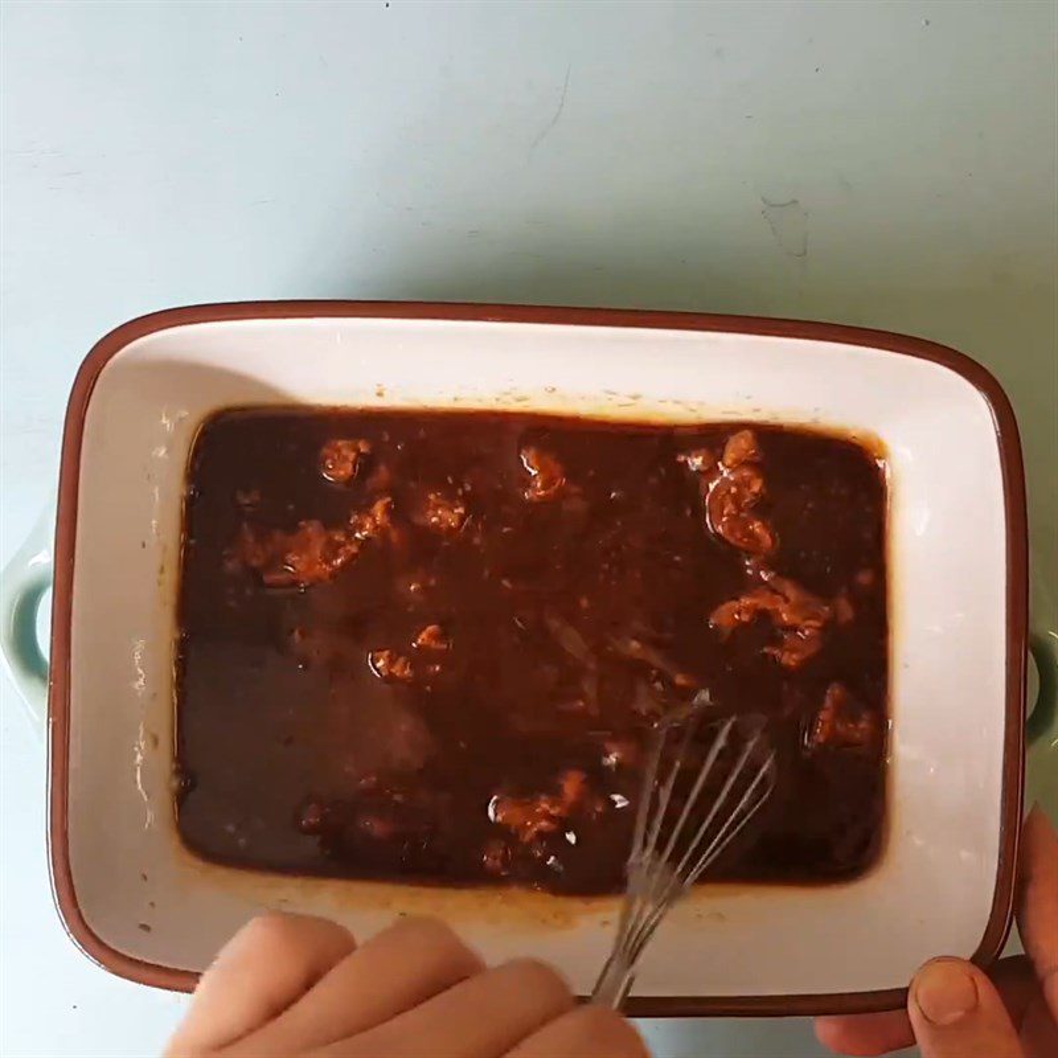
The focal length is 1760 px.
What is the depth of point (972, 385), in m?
0.471
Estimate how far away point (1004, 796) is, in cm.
46.7
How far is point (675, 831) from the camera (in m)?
0.497
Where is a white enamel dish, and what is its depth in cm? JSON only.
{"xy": [552, 376], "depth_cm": 49.6}
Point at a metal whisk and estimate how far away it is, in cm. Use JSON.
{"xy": [684, 829], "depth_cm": 50.3}
